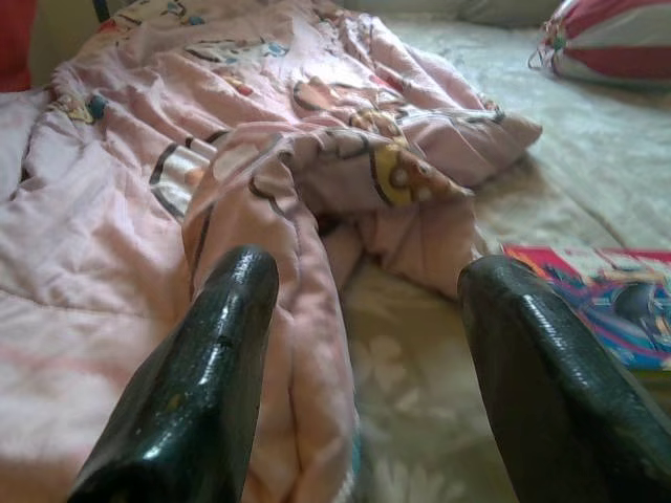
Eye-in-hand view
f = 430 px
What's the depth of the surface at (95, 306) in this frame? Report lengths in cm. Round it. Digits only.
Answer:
27
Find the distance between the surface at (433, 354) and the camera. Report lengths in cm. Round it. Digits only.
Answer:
28
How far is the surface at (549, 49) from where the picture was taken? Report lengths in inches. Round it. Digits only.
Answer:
34
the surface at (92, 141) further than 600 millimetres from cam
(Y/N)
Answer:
N
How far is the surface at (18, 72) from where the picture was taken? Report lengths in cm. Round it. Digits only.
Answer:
53
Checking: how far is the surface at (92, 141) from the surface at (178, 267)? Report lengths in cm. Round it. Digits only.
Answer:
23
